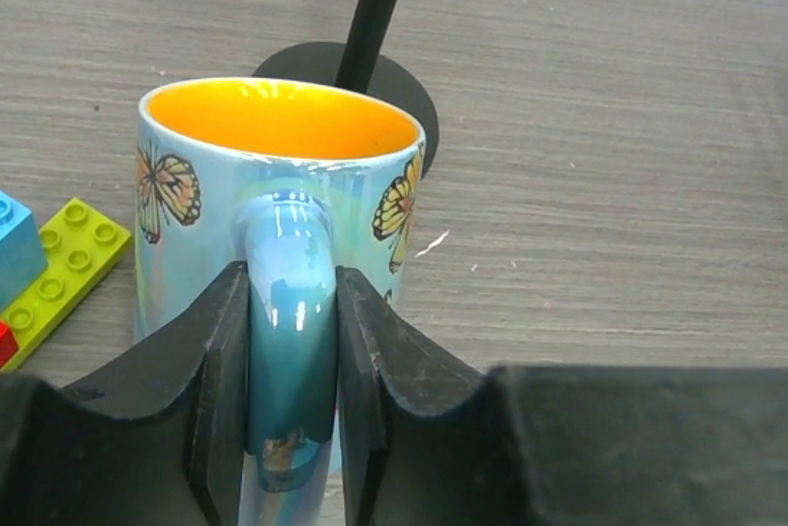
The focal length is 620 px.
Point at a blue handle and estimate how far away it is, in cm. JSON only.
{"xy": [287, 234], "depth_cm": 13.6}
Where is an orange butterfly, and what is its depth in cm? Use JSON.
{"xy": [169, 186], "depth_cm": 15.5}
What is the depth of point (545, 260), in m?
0.316
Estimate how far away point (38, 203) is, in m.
0.286
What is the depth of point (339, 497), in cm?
23.4
